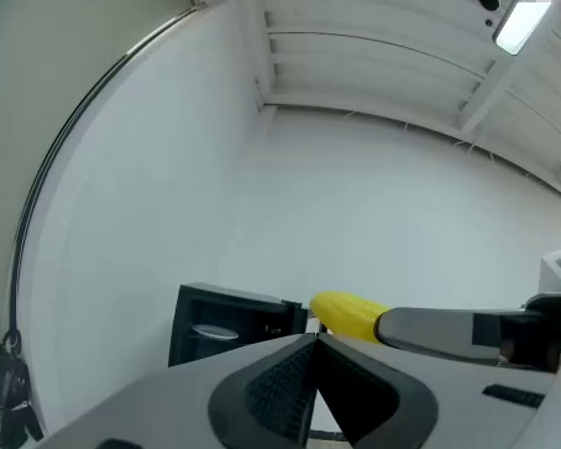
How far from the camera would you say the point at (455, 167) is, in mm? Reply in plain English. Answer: The distance between the lens and the point at (455, 167) is 1228 mm.
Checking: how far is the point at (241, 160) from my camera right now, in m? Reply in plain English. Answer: From the lens, the point at (241, 160) is about 1.538 m away.
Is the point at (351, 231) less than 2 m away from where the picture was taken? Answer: Yes.
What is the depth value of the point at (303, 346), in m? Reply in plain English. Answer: The distance between the lens and the point at (303, 346) is 0.089 m.
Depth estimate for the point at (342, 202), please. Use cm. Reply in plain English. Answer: Along the camera's viewing axis, the point at (342, 202) is 129.9 cm out.
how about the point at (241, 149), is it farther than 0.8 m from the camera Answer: Yes.
